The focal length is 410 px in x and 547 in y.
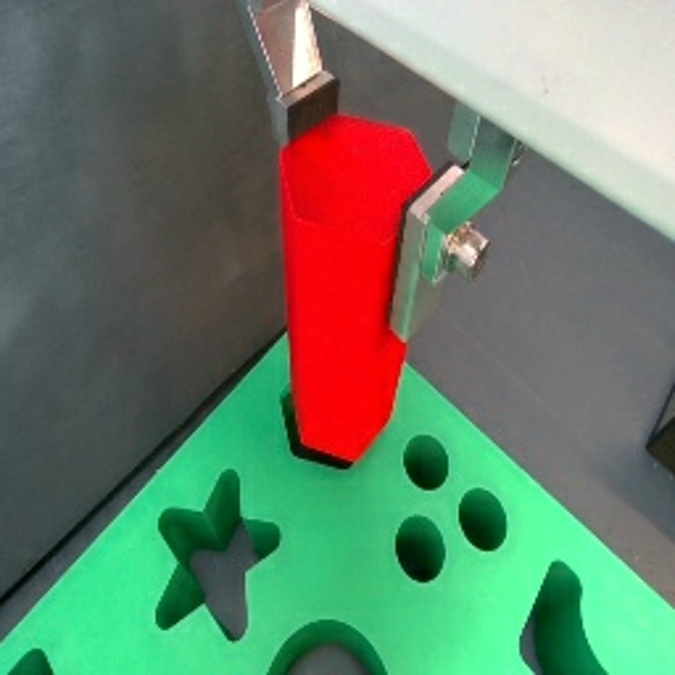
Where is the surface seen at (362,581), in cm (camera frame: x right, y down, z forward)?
(1.4, 7.8, 17.7)

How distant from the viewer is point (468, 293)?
31.7cm

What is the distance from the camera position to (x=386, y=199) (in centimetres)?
12.3

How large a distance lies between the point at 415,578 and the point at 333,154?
168 millimetres

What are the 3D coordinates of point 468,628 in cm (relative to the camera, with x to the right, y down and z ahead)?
(5.7, 8.9, 16.8)

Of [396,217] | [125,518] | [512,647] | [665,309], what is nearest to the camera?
[396,217]

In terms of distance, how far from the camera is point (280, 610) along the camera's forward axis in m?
0.171

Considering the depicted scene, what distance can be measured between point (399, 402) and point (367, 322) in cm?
9.3

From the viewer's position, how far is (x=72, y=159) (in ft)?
0.730

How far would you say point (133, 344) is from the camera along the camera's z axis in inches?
9.53

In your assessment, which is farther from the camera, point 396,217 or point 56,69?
point 56,69

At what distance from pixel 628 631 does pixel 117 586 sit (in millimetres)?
214

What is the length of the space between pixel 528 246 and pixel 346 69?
0.596 feet

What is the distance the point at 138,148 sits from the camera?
239mm

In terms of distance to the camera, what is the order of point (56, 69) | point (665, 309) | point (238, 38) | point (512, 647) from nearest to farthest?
point (512, 647)
point (56, 69)
point (238, 38)
point (665, 309)

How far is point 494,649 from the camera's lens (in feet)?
0.540

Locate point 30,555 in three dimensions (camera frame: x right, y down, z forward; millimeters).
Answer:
(-161, 87, 220)

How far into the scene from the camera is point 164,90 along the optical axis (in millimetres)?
245

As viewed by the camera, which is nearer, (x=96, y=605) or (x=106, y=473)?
(x=96, y=605)

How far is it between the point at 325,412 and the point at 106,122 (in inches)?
7.12

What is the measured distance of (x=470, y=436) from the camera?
20.7 centimetres

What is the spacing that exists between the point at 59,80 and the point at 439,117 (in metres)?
0.281
